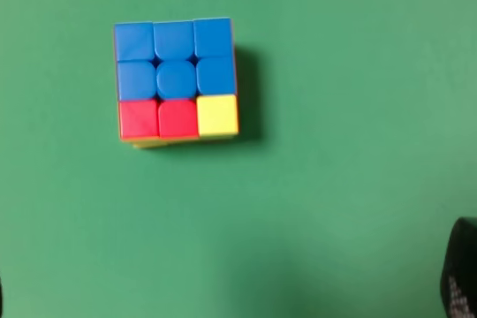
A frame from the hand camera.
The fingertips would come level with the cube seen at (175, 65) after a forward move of 14.1 centimetres.
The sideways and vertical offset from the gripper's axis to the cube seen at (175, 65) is 1.4 centimetres left and 0.8 centimetres up.
